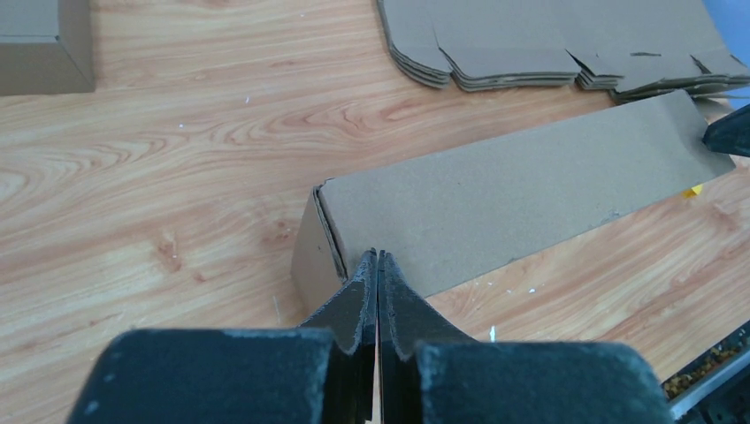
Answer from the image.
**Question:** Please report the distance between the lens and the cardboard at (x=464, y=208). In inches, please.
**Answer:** 6.8 inches

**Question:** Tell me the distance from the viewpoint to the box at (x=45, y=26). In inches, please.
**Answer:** 10.7 inches

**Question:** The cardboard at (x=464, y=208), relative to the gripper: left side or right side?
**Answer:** right

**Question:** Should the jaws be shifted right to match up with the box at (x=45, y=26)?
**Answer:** no

